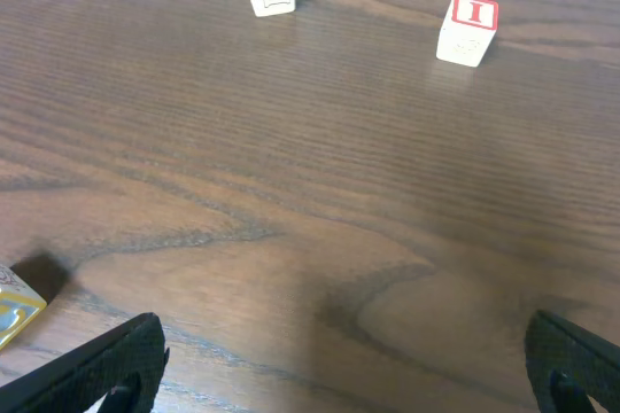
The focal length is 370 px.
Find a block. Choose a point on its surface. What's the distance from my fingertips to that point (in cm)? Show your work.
Where the fingertips would meet: pixel (337, 341), depth ≈ 9.5 cm
Block: pixel (471, 21), depth ≈ 23.2 cm
Forward = object depth − fingertip depth = 23.2 − 9.5 = 13.7 cm
Right of the fingertips ≈ 8.3 cm
Down from the fingertips ≈ -15.0 cm
Straight-line distance = √(forward² + right² + down²) = √(13.7² + 8.3² + (-15.0)²) = 21.9 cm
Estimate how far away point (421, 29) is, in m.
0.272
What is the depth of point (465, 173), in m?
0.219
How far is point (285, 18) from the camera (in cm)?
26.6
